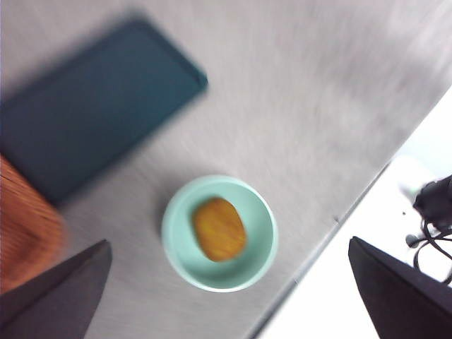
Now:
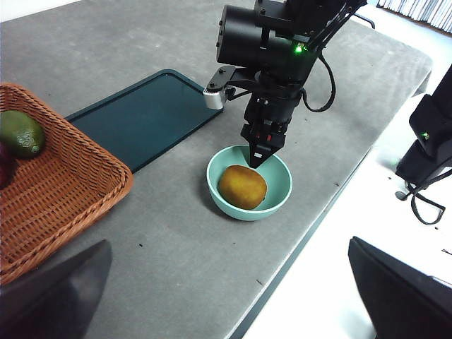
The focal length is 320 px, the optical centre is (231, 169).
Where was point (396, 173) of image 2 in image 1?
[414, 206]
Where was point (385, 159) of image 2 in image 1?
[406, 185]
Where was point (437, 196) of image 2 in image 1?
out of view
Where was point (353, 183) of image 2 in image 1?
[356, 218]
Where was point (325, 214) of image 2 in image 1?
[314, 261]
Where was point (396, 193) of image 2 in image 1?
[407, 236]
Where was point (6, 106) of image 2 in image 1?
out of view
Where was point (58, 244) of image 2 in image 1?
out of view
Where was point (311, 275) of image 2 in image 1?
out of view
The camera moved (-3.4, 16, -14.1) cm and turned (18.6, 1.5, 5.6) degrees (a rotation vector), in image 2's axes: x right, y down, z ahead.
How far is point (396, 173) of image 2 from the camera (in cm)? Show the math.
Same point in image 1: (414, 206)
Lens distortion: small
Without the rotation = (414, 206) rotated by (-18.6, -1.5, -5.6) degrees = (426, 298)
Disparity in y = 298 − 173 = 125 px
Pixels from centre = 298 − 169 = 129 px
Depth = (focal length × move down − pixels from centre × move ahead) ÷ disparity = (320 × 16 − 129 × (-14.1)) ÷ 125 = (5120 − (-1818.9)) ÷ 125 = 6938.9 ÷ 125 = 55.5 cm
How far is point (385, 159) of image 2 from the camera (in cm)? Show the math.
Same point in image 1: (406, 185)
Lens distortion: small
Without the rotation = (406, 185) rotated by (-18.6, -1.5, -5.6) degrees = (412, 275)
Disparity in y = 275 − 159 = 116 px
Pixels from centre = 275 − 169 = 106 px
Depth = (focal length × move down − pixels from centre × move ahead) ÷ disparity = (320 × 16 − 106 × (-14.1)) ÷ 116 = (5120 − (-1494.6)) ÷ 116 = 6614.6 ÷ 116 = 57.0 cm
